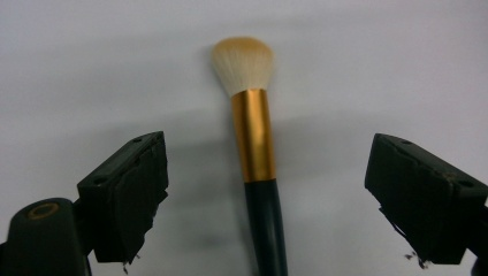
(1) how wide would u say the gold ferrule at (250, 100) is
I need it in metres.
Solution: about 0.018 metres
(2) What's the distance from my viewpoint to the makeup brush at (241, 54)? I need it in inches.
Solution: about 4.9 inches
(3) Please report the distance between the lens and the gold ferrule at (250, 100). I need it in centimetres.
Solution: about 12.7 centimetres
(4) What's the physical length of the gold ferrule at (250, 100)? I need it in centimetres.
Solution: about 4.6 centimetres
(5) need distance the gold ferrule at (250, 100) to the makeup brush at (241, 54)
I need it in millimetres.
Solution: about 23 millimetres
